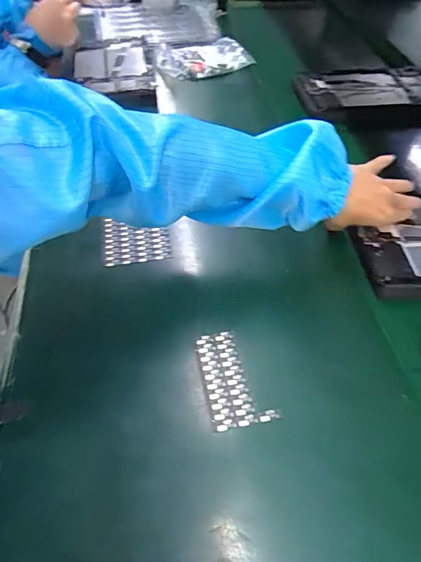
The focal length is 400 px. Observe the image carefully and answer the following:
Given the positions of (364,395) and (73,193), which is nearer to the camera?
(73,193)

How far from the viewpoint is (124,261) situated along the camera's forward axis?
487mm

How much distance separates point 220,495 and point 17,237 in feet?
0.83

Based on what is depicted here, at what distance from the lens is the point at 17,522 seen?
0.32 metres

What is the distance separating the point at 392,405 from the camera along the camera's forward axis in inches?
14.54

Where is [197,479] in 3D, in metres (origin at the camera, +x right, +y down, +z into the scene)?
(-0.011, 0.164, 0.330)

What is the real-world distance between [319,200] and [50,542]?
0.38 meters

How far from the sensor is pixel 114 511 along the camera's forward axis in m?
0.32

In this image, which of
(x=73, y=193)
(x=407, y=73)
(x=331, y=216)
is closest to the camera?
(x=73, y=193)

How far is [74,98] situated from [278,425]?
0.31 m

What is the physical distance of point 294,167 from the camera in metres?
0.37

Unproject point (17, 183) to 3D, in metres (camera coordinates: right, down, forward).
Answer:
(-0.127, -0.064, 0.264)

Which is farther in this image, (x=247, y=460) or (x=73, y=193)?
(x=247, y=460)

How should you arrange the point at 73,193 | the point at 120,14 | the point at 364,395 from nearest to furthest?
the point at 73,193 → the point at 364,395 → the point at 120,14

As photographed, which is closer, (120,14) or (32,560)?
(32,560)

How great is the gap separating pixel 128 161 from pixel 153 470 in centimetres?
25.5

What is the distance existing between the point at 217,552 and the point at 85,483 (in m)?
0.12

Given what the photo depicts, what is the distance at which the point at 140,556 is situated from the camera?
0.30m

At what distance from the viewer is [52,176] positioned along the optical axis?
0.937 feet

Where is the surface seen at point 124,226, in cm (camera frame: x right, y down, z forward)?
(-11.1, -7.0, 51.7)

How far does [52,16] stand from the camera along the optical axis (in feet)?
2.35

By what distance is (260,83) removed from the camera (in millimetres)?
796

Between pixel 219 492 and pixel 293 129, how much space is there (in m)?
0.34
